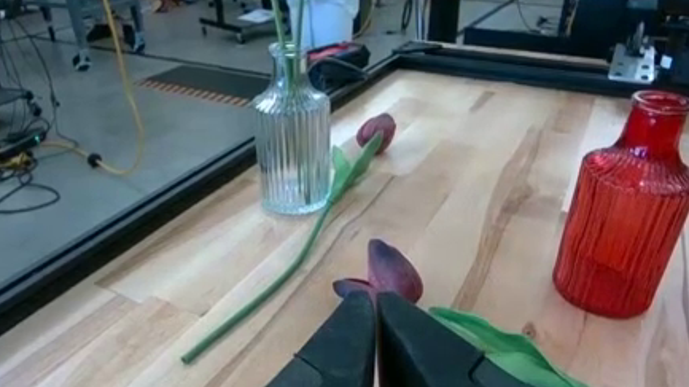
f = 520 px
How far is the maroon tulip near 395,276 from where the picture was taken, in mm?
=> 299 mm
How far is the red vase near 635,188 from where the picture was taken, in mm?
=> 275 mm
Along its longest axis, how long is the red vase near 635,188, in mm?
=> 132 mm
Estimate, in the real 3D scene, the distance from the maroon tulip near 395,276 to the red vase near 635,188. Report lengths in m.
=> 0.138 m
